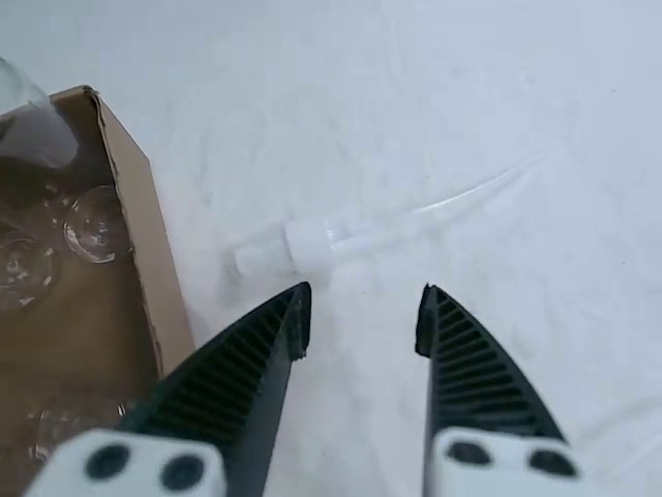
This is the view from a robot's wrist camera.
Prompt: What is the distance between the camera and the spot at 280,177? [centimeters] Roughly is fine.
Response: 22 cm

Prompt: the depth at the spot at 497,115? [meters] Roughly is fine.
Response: 0.23 m

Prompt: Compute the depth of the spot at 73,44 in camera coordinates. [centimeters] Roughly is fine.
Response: 27 cm

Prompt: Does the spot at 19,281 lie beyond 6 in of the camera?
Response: yes

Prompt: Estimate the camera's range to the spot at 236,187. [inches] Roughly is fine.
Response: 9 in

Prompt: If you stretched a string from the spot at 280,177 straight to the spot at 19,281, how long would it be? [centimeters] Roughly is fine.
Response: 12 cm

